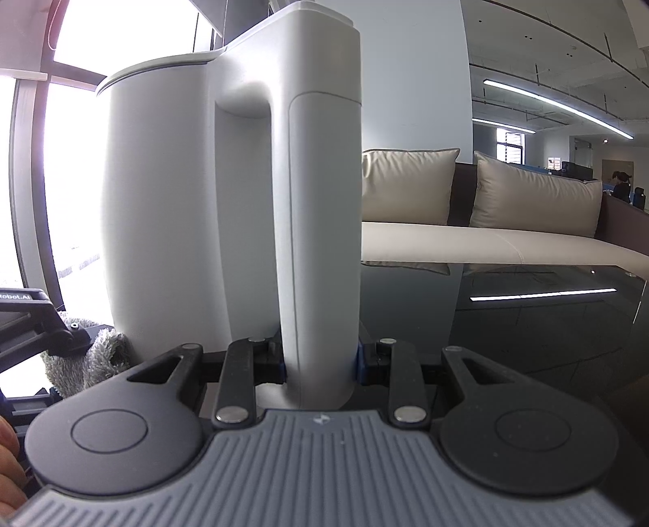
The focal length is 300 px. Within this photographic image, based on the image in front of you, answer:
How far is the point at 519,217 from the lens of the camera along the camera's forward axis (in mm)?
1318

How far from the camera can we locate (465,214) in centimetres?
146.1

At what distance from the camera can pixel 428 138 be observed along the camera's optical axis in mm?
1922

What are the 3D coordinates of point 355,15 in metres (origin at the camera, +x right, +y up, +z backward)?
(0.208, 1.794, -1.669)

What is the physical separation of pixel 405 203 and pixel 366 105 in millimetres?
961

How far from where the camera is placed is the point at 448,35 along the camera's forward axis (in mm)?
1736

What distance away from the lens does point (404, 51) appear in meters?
1.76

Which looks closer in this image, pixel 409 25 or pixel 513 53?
pixel 409 25

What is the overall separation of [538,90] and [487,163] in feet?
18.66

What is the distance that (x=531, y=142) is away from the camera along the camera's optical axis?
5.34 meters

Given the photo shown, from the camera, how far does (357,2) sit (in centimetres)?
163.5

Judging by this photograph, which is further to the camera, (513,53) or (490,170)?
(513,53)

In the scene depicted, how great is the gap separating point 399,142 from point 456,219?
77.5 centimetres

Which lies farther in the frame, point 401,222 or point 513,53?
point 513,53

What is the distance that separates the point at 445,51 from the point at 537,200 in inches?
54.43

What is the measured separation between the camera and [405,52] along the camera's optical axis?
1.77 metres

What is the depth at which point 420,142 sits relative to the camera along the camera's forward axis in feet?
6.33

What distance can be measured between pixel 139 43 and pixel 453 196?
7.033ft

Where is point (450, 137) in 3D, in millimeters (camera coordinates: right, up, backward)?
(888, 880, -1924)

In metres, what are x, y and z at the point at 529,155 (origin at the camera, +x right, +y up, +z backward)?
(4.592, 2.340, -5.412)

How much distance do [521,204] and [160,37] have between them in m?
2.57
